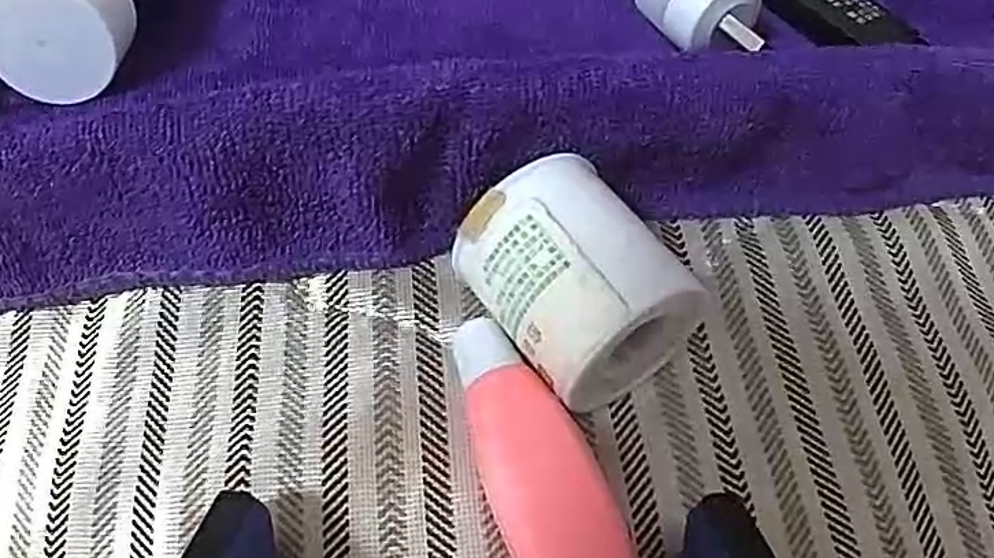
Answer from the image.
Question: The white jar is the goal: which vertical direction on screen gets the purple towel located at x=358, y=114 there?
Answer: Down.

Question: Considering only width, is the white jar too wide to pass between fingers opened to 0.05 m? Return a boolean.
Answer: False

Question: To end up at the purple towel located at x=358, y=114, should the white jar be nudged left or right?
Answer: Left.

